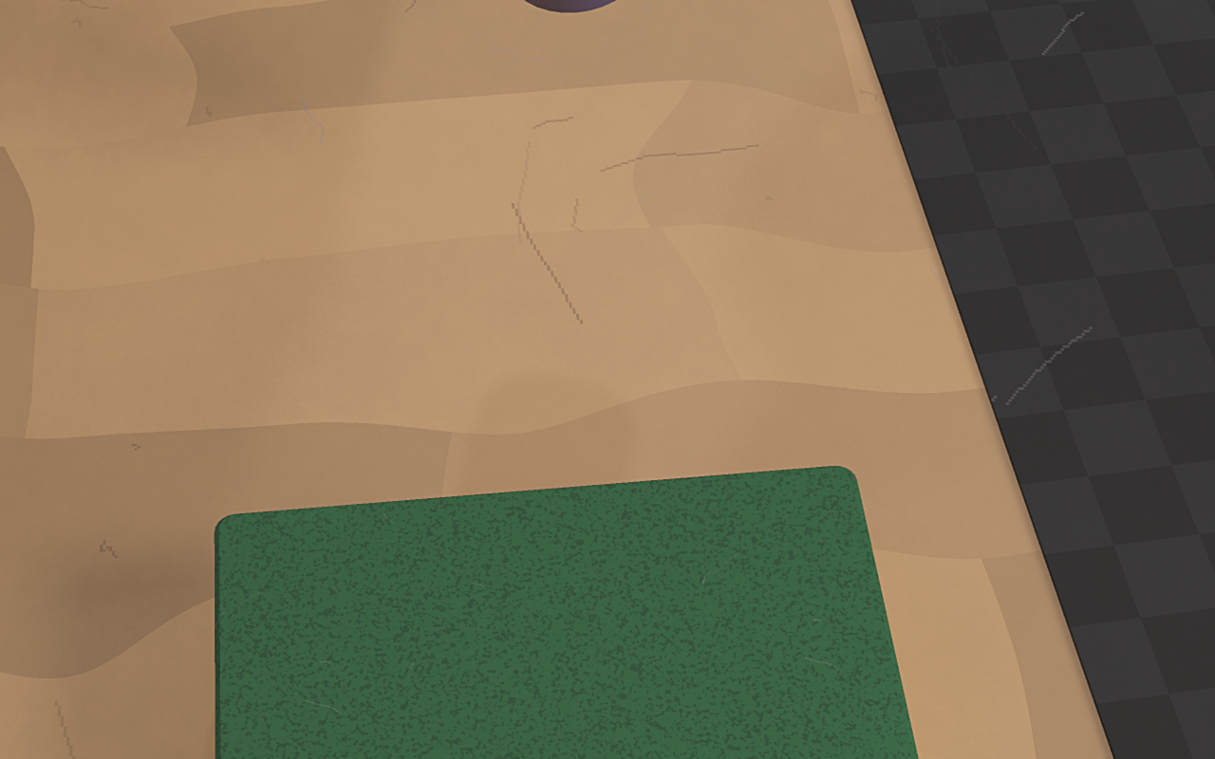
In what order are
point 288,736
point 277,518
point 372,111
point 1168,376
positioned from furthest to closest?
point 372,111 → point 1168,376 → point 277,518 → point 288,736

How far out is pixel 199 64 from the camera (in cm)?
54.9

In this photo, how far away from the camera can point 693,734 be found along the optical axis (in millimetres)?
398

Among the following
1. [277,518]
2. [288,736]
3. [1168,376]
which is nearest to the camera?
[288,736]

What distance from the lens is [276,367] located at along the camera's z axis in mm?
491

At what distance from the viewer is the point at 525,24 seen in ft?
1.83

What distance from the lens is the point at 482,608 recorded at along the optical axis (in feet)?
1.36

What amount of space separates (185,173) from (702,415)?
12.9cm

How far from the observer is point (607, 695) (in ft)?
1.32

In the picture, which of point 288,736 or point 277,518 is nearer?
point 288,736

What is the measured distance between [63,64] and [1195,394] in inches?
10.19

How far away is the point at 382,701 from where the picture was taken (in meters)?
0.40

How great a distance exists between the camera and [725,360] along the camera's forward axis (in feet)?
1.62

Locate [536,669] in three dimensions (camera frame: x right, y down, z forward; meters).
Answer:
(-0.012, 0.048, 0.406)

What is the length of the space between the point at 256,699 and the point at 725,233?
0.16 m

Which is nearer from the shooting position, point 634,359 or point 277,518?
point 277,518

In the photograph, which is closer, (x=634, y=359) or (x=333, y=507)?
(x=333, y=507)

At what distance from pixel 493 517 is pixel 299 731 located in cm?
5.3

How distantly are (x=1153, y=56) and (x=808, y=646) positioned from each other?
20.6 centimetres

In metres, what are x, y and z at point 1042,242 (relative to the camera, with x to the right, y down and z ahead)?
(0.092, -0.029, 0.514)

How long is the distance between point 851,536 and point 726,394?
0.07 m

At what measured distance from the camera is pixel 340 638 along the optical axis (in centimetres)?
40.9

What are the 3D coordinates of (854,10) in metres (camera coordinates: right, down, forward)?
(0.057, -0.085, 0.562)
